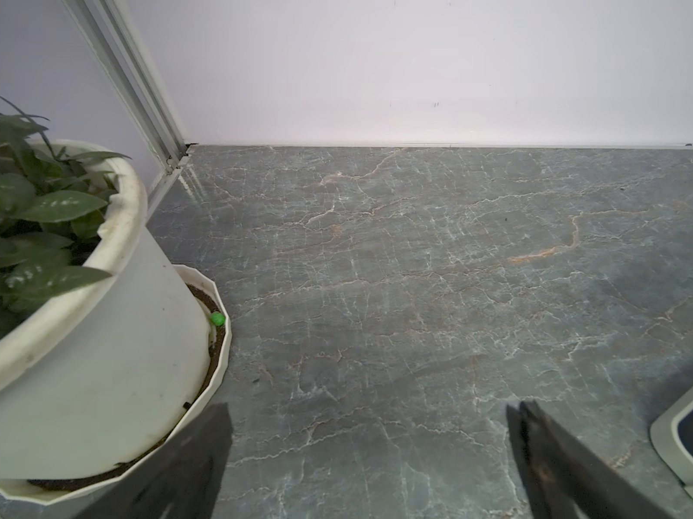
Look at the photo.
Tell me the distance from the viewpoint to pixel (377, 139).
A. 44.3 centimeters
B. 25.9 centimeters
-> A
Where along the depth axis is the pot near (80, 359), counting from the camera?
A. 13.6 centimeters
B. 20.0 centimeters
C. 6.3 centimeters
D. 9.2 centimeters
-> A
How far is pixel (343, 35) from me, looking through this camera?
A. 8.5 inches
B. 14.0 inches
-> B
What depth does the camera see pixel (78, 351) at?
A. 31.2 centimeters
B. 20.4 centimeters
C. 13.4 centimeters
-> C
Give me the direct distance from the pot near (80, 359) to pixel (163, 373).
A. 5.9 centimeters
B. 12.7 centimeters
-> A
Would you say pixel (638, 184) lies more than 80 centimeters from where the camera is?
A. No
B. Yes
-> A
